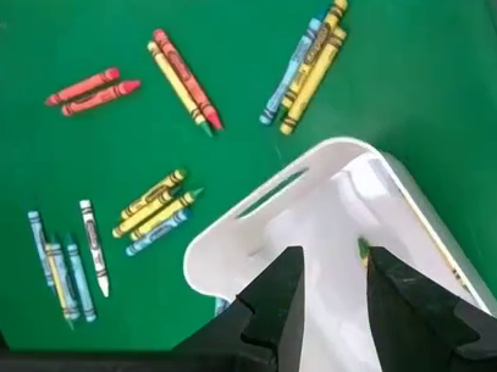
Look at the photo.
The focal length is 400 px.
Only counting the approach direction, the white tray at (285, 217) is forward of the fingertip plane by 17.3 cm.
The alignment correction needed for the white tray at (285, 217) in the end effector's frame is 2.6 cm to the left and 5.8 cm down.
